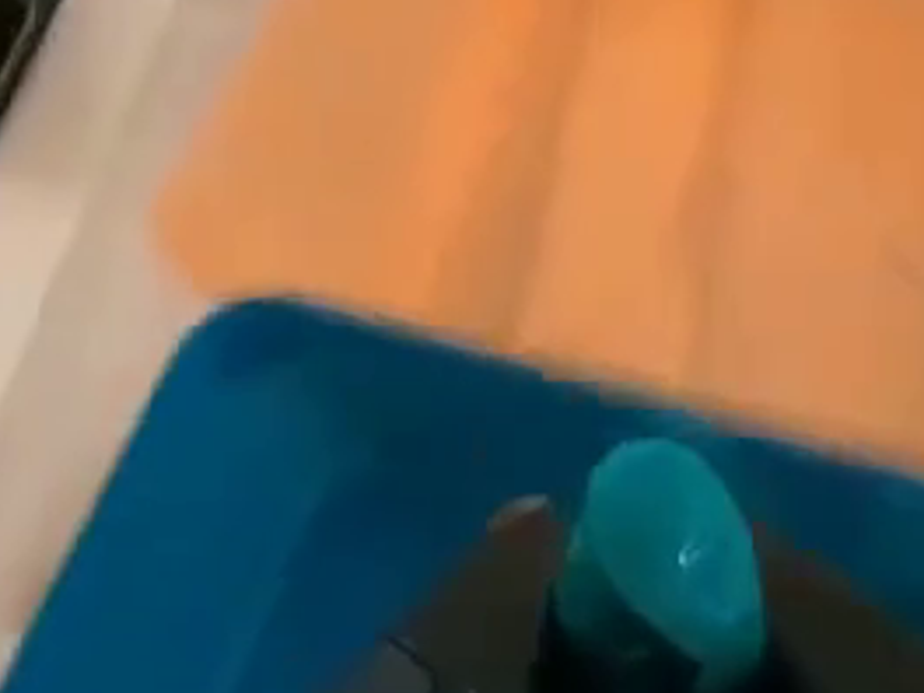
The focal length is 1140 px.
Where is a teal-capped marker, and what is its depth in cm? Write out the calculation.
Pixel: (652, 603)
Edges: (554, 613), (761, 607)
Size in the image = √((761 − 554)² + (613 − 607)²) = 207 px
True size ≈ 1.4 cm
Distance from the camera = focal length × true size / size in the image = 1140 × 1.4 / 207 = 7.7 cm
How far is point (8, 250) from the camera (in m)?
0.338
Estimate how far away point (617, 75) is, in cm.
32.1
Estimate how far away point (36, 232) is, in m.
0.339
